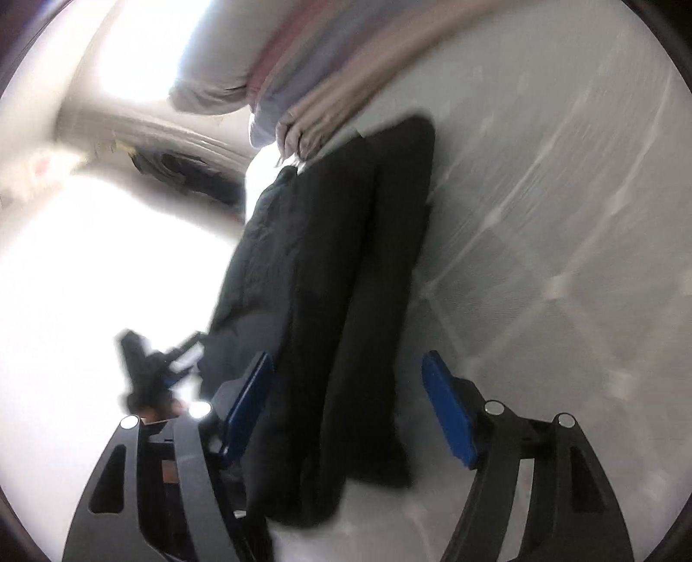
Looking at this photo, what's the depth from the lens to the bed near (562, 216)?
about 13.9cm
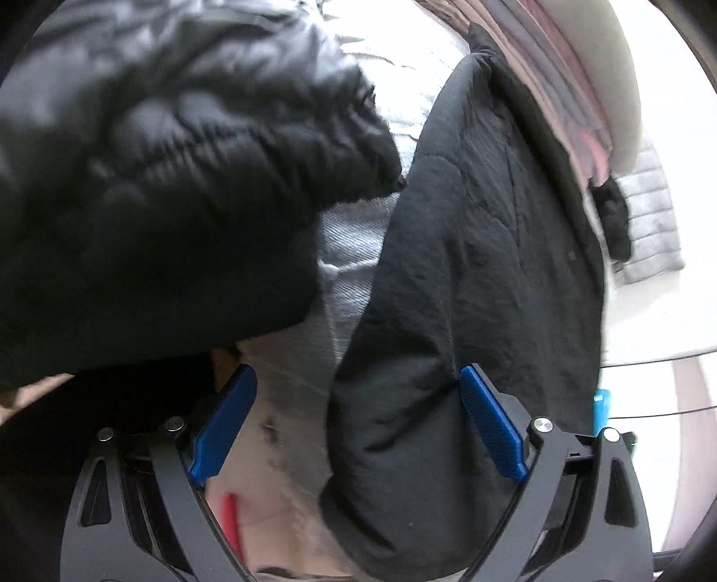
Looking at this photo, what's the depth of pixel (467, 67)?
about 15.3cm
